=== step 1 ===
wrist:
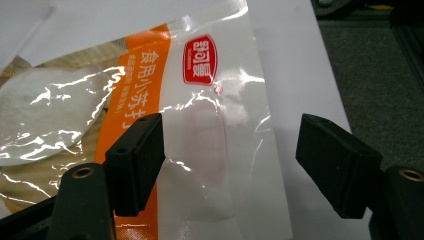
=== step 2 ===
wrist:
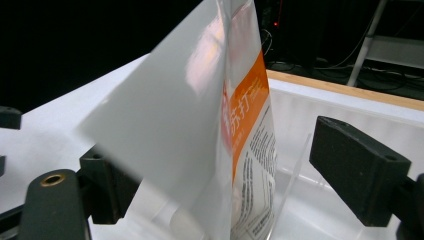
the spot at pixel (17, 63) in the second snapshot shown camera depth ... 0.82 m
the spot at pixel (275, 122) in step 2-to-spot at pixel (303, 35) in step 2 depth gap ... 1.34 m
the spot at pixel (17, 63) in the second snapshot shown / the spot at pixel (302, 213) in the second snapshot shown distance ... 1.07 m
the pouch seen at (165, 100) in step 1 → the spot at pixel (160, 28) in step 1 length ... 0.07 m
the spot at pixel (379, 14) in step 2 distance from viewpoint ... 1.19 m
